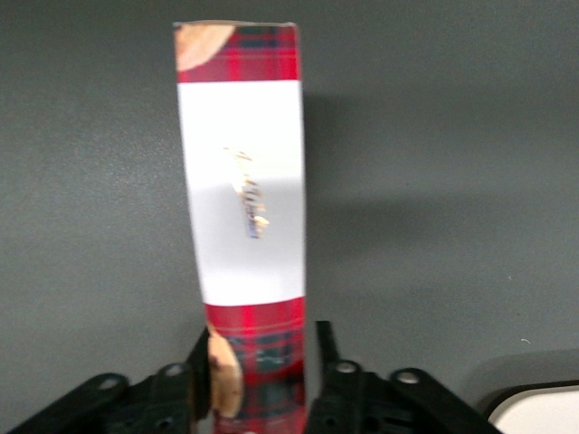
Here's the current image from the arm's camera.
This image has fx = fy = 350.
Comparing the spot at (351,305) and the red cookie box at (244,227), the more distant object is the spot at (351,305).
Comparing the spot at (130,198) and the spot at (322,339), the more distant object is the spot at (130,198).
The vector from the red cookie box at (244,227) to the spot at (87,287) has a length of 5.3 in.
